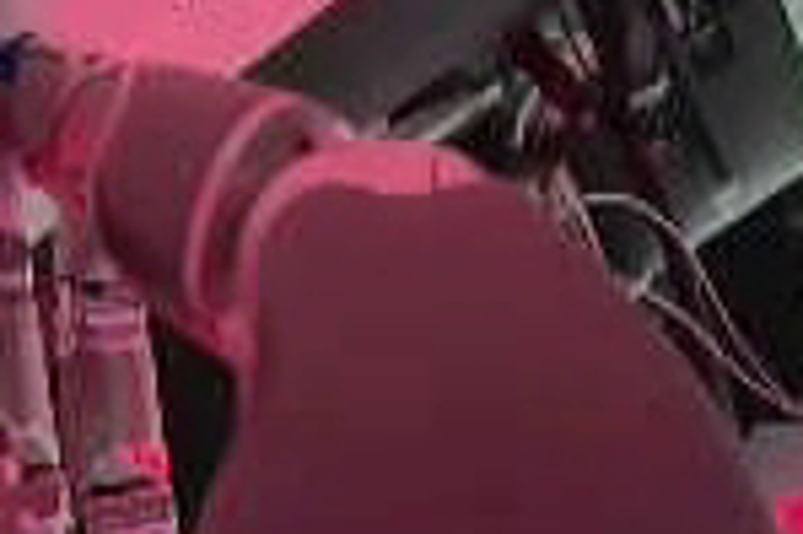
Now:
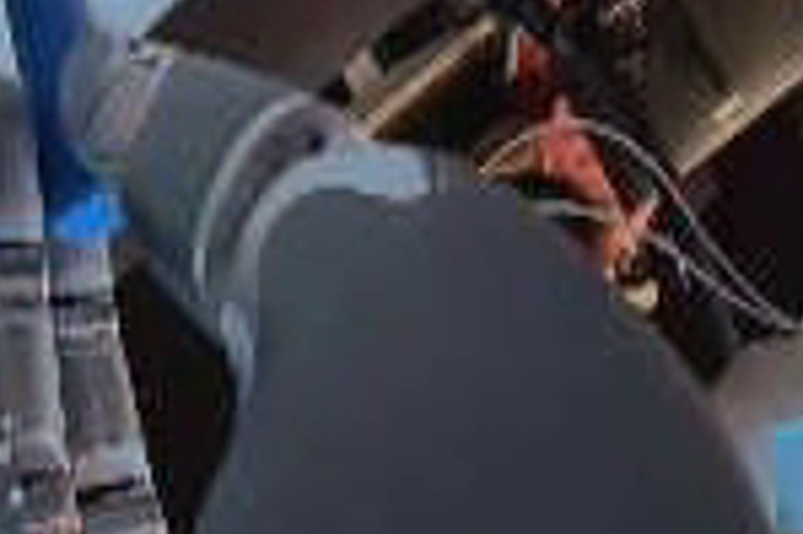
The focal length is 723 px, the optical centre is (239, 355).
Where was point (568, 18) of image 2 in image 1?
[597, 93]
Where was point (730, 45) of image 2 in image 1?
[731, 136]
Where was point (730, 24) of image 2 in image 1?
[732, 115]
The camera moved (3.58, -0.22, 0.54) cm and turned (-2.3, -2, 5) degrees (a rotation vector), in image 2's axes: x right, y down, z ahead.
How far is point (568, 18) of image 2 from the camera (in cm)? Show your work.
In image 1: (597, 93)
Lens distortion: too large to triangulate
Depth by eye ≈ 52.6 cm
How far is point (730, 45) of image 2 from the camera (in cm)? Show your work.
In image 1: (731, 136)
Lens distortion: too large to triangulate
Depth by eye ≈ 111.9 cm
